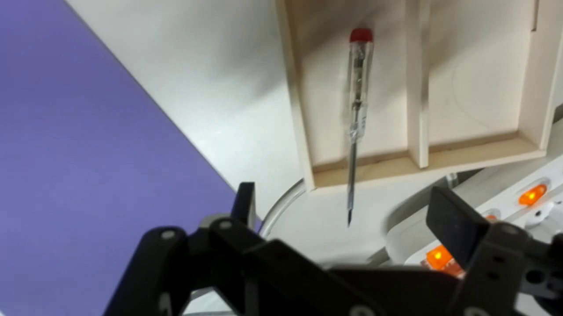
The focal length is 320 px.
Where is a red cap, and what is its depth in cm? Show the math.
Pixel: (360, 35)
Opposite edges: (350, 35), (372, 34)
Size in the image = sqrt((372 - 350)^2 + (35 - 34)^2) = 22 px
True size: about 1.5 cm
Depth = focal length * true size / size in the image = 320 * 1.5 / 22 = 21.8 cm
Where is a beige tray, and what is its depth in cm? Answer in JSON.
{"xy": [468, 52], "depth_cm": 22.7}
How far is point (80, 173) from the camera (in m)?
0.256
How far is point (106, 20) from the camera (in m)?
0.212
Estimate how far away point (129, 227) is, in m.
0.280
